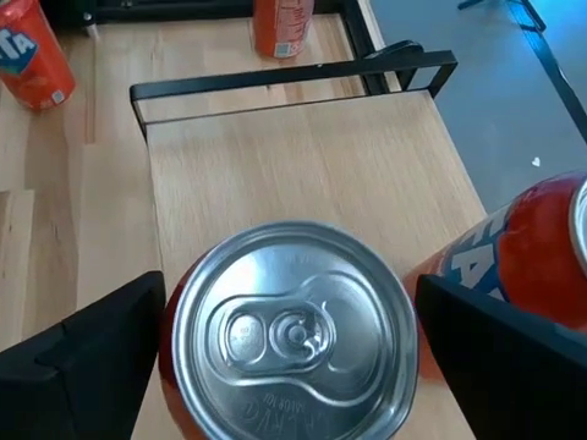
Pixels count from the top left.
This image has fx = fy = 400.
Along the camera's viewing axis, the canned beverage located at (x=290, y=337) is 8 centimeters out.
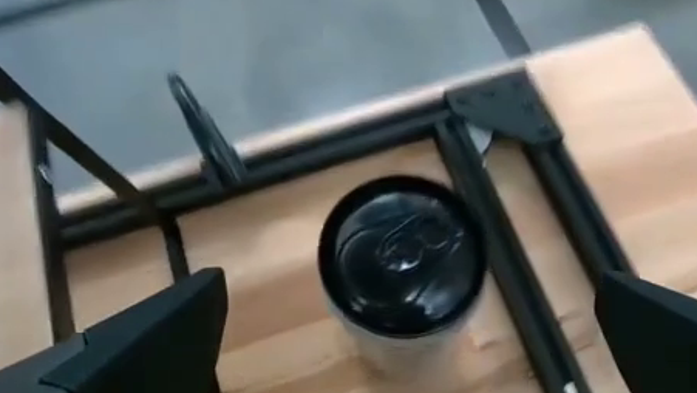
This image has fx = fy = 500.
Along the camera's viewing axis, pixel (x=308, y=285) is 32 centimeters out.
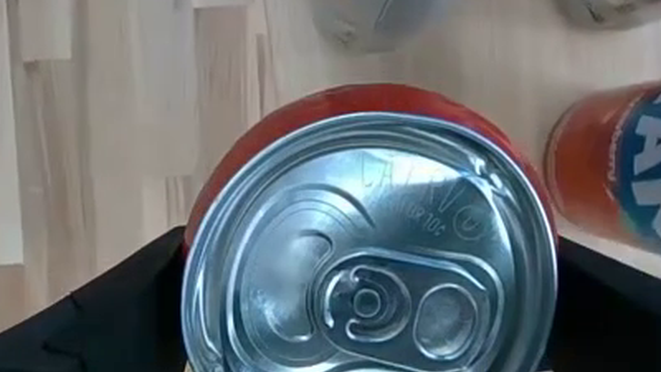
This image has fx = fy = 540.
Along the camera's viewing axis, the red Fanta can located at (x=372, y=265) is 8 centimeters out.
